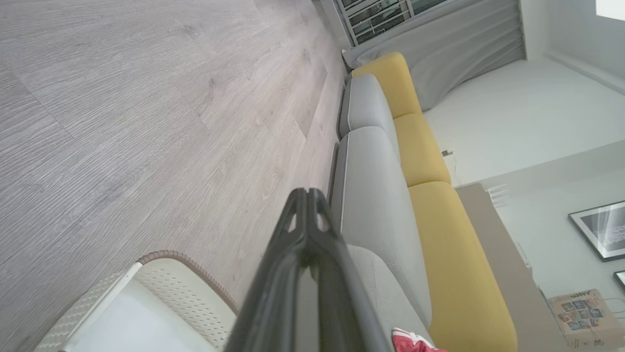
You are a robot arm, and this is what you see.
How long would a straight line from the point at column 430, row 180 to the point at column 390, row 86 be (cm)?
122.4 centimeters.

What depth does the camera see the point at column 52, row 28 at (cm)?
46.2 centimeters.

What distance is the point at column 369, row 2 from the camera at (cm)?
327.1 centimeters.

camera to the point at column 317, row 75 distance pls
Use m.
2.010 meters.

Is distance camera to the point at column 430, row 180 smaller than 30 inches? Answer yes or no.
No.

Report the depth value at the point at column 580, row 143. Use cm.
202.5 centimeters.

